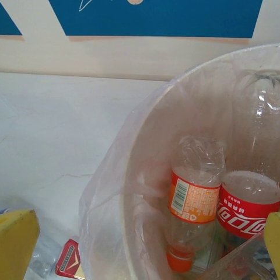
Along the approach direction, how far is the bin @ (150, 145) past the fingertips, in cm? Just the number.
10.4

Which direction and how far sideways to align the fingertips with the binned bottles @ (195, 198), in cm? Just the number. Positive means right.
4.5

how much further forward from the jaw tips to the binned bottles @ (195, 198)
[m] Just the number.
0.108

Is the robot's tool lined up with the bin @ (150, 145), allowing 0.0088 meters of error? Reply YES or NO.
NO.

